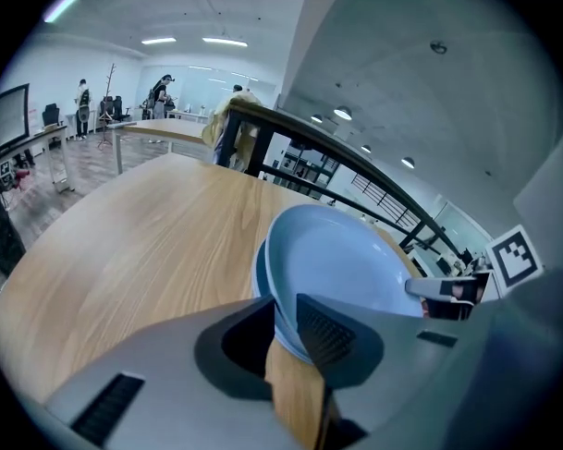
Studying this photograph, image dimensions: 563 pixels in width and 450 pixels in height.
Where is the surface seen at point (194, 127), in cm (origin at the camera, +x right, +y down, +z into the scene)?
(-76.0, -85.2, 95.8)

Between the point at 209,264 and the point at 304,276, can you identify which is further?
the point at 209,264

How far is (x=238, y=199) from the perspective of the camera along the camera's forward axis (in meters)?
0.352

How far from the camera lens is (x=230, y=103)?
0.428m

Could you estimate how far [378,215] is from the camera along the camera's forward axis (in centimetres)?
82.9

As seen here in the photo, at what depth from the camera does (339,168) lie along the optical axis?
257.82 inches

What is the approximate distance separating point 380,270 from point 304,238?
13.8cm

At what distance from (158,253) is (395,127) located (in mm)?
5989

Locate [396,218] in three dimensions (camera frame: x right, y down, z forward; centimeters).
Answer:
(457.4, -27.1, 462.0)

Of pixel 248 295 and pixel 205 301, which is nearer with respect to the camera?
pixel 205 301

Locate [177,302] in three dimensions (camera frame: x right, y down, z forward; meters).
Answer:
(-0.122, 0.090, 0.127)

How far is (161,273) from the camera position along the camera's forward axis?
14.1 cm

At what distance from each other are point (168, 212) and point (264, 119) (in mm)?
492

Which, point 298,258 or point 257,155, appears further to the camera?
point 257,155

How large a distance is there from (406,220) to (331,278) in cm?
600.7

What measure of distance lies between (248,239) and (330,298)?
173 mm

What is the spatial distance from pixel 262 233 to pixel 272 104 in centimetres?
509.7

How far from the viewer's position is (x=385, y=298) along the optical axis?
0.515 feet

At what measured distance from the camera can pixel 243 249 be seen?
232mm

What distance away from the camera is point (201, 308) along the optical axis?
0.136 meters

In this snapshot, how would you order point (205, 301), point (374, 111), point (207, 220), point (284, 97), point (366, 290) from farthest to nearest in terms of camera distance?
point (284, 97), point (374, 111), point (207, 220), point (366, 290), point (205, 301)

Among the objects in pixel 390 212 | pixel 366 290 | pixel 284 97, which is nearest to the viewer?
pixel 366 290

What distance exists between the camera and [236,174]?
0.474 meters
